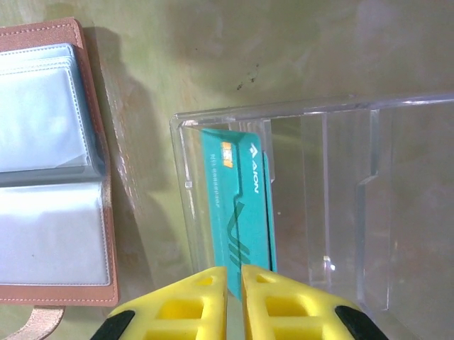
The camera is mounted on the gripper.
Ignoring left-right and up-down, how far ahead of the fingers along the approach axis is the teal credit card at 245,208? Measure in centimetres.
2.5 centimetres.
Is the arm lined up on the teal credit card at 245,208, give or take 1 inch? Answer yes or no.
Yes.
